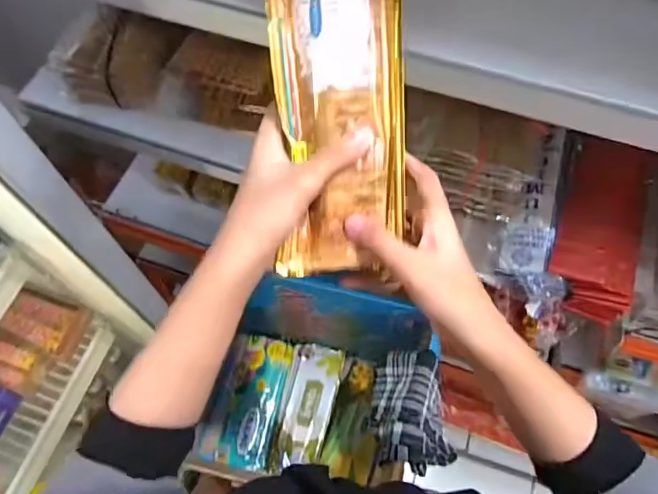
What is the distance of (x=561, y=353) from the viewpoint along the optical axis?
33.81 inches

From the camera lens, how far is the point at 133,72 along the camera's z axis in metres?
0.665

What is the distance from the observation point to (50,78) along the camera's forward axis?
676 mm

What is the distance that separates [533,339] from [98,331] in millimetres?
744

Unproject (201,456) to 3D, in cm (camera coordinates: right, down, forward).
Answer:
(-24.0, 39.6, 91.0)

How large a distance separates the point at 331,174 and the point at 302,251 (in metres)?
0.057

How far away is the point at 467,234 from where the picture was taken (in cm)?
59.4

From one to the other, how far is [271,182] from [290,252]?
50mm

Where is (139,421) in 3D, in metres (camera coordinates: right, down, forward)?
(-0.122, 0.112, 0.311)

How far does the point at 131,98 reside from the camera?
0.675m

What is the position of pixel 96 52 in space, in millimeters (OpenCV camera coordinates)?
(-301, -251, 644)

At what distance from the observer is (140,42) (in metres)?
0.657

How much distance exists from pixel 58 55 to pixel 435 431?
71.9cm

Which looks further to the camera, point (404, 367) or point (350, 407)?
point (350, 407)

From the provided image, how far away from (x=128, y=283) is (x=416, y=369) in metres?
0.402

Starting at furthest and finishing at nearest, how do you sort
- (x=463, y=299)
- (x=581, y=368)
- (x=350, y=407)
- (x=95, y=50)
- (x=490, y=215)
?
(x=350, y=407), (x=581, y=368), (x=95, y=50), (x=490, y=215), (x=463, y=299)

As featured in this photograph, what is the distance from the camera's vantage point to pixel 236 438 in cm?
92.2

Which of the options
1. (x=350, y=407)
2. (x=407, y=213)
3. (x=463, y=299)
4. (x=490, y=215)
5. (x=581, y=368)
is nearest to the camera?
(x=463, y=299)

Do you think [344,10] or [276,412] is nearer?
[344,10]

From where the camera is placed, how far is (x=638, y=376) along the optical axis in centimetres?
79.8

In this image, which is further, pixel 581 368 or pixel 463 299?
pixel 581 368

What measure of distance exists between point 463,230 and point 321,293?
0.289 m

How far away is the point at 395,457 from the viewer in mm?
613
